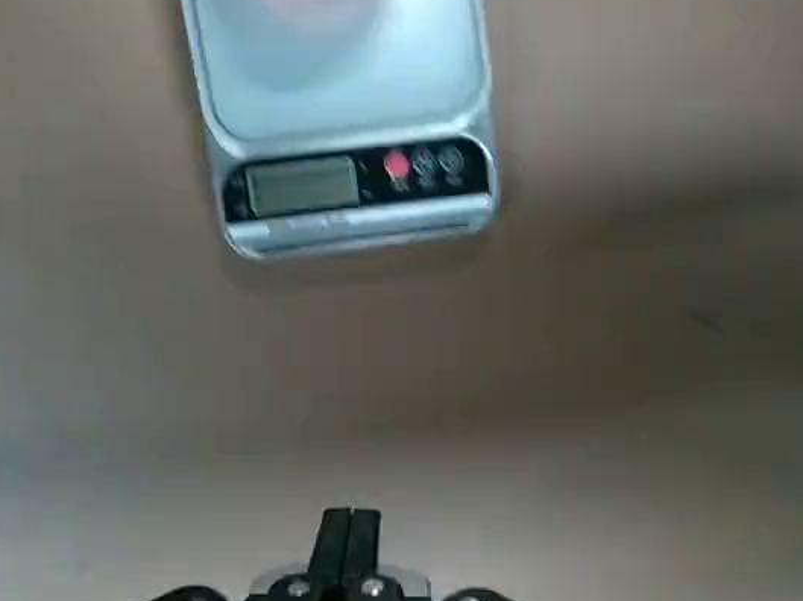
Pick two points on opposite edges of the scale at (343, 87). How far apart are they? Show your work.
Physical size: about 14.3 cm
Edges: (203, 120), (488, 89)
Size in pixels = sqrt((488 - 203)^2 + (120 - 89)^2) = 287 px
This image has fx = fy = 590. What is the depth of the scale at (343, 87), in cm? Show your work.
Distance from the camera = focal length * physical size / size in pixels = 590 * 14.3 / 287 = 29.4 cm
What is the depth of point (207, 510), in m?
0.341
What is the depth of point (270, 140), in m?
0.289
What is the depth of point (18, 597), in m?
0.335
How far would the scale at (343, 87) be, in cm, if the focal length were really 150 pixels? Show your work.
Distance from the camera = focal length * physical size / size in pixels = 150 * 14.3 / 287 = 7.5 cm
